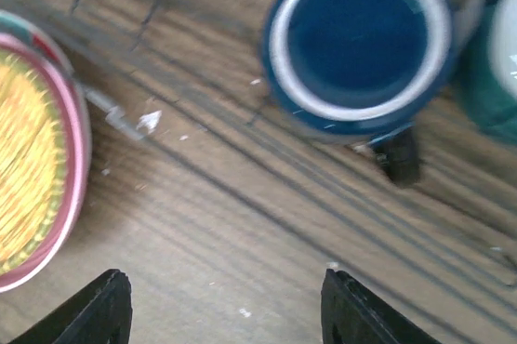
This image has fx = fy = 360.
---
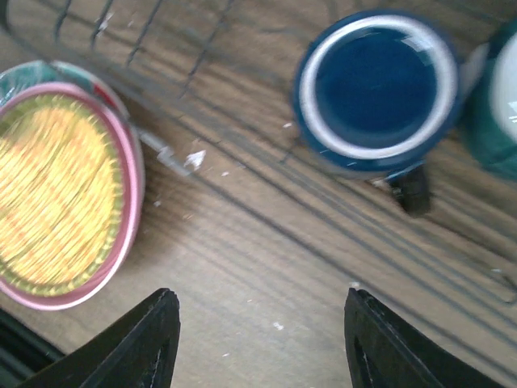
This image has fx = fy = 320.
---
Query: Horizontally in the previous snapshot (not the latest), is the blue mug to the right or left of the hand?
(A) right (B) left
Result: A
